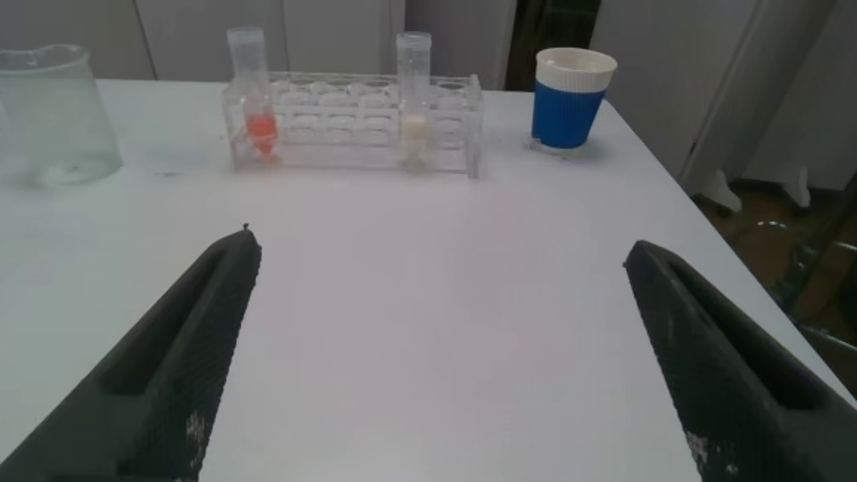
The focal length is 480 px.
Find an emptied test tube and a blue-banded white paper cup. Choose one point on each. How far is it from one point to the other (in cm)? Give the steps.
Emptied test tube: pixel (414, 42), depth: about 41.4 cm
Blue-banded white paper cup: pixel (576, 69), depth: about 48.2 cm
Offset in the image plane: about 16.4 cm
Depth offset = 48.2 - 41.4 = 6.8 cm
Total distance = sqrt(offset in the image plane^2 + depth offset^2) = sqrt(16.4^2 + 6.8^2) = 17.8 cm
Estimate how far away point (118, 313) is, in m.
0.319
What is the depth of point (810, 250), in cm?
99.3
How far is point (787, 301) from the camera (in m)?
1.038
